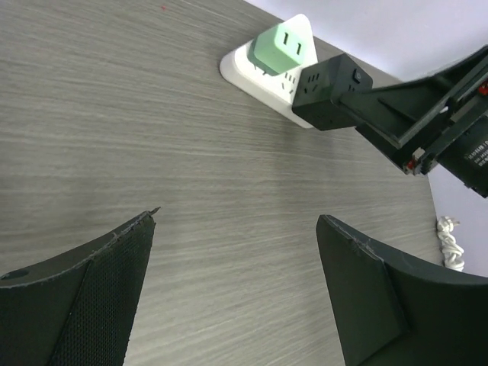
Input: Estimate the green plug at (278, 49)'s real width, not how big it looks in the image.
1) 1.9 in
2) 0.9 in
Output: 1)
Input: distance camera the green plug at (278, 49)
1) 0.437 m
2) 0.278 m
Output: 2)
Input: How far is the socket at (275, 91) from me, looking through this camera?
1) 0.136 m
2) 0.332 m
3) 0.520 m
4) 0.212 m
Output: 2)
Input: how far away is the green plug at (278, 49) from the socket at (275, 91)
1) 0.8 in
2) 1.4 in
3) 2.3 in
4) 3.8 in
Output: 3)
